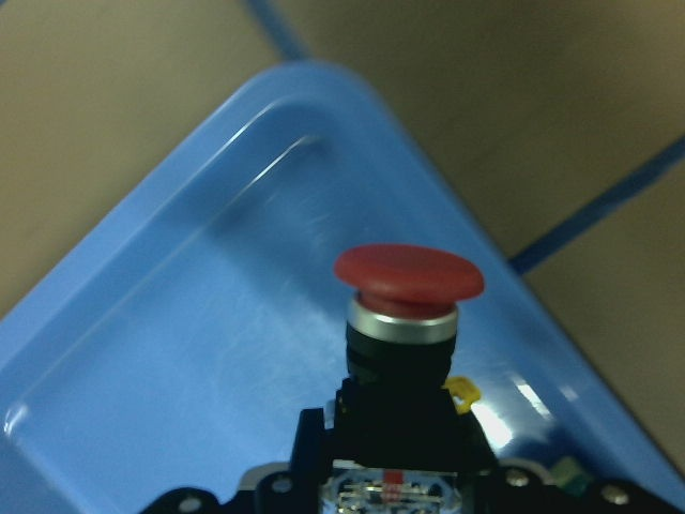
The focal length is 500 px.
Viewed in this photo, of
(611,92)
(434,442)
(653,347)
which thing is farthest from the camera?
(653,347)

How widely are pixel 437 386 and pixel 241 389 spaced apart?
0.134 m

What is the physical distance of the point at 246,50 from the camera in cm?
22.0

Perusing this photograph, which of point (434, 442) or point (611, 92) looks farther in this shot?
point (611, 92)

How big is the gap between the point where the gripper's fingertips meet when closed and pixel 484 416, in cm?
9.4

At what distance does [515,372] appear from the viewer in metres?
0.230

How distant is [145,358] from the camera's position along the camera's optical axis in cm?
24.3

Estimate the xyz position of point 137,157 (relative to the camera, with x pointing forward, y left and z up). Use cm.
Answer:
(23.1, 9.7, 4.7)

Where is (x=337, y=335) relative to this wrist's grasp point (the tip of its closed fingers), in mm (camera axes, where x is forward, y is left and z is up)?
(76, 16, 21)

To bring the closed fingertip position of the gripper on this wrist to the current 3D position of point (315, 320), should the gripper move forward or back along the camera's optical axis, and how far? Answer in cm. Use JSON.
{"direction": "forward", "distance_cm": 7.5}

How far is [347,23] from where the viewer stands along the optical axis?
218 mm

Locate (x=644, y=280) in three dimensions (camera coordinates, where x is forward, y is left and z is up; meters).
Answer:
(0.231, -0.140, -0.010)

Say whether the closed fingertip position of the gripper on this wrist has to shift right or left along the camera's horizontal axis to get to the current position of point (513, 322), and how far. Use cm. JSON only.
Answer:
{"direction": "right", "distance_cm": 6.0}

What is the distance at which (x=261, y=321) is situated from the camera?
237mm

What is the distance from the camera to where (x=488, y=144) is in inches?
8.82

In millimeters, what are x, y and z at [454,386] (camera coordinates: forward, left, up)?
(150, -33, -38)

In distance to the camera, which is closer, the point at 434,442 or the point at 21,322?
the point at 434,442

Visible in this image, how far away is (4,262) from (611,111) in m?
0.293

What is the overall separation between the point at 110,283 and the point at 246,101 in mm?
103

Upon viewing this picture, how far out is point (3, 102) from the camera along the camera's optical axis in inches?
9.02

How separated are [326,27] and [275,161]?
63mm

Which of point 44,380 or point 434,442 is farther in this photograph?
point 44,380

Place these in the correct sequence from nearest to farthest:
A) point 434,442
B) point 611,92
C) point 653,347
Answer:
point 434,442, point 611,92, point 653,347

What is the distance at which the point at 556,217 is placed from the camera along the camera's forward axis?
0.228 metres

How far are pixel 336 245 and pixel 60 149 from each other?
137 mm

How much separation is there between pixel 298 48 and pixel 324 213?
7.3 centimetres

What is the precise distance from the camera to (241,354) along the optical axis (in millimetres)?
240
